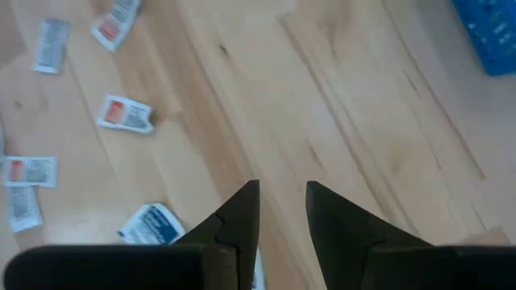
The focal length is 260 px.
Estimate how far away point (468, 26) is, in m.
0.180
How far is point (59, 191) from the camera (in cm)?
25.7
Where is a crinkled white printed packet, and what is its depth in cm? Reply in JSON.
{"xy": [29, 171], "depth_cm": 26.3}
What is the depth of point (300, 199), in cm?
20.7
